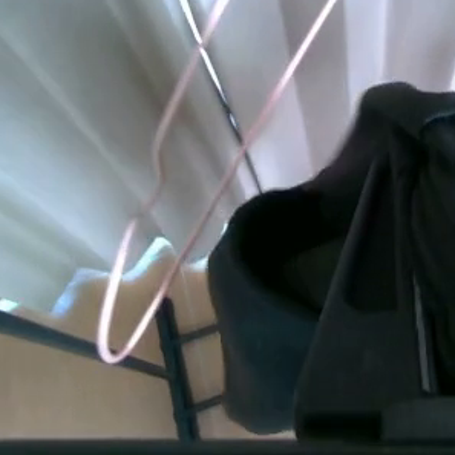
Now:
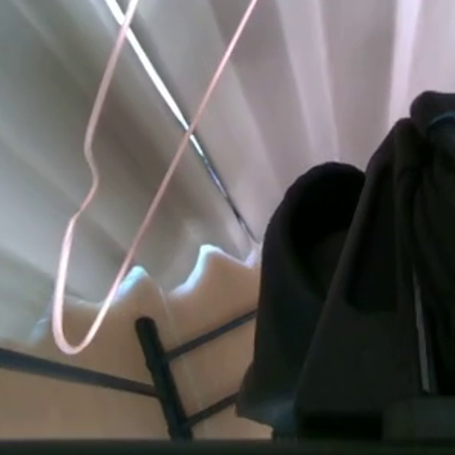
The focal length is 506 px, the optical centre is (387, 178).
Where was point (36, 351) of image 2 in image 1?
[59, 325]
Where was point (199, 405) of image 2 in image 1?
[207, 391]
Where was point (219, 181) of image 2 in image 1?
[260, 177]
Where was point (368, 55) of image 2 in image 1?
[425, 68]
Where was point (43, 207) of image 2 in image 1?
[86, 184]
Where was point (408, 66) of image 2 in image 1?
out of view
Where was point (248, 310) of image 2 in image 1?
hidden
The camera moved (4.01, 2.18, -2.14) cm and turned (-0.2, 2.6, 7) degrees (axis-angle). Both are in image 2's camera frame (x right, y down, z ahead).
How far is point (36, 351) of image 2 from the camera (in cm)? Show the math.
In image 1: (59, 325)
Lens distortion: too large to triangulate
Depth ≈ 122.9 cm
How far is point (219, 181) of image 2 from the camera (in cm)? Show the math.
In image 1: (260, 177)
Lens distortion: small
With the camera's turn undone = (260, 177) rotated by (0.2, -2.6, -7) degrees = (236, 192)
Shift in x = 236 − 219 = 17 px
Pixels from centre = 236 − 387 = -151 px
Depth = (focal length × move right − pixels from centre × move ahead) / shift = (506 × 4.01 − (-151) × (-2.14)) / 17 = (2029.06 − 323.14) / 17 = 1705.92 / 17 = 100.3 cm
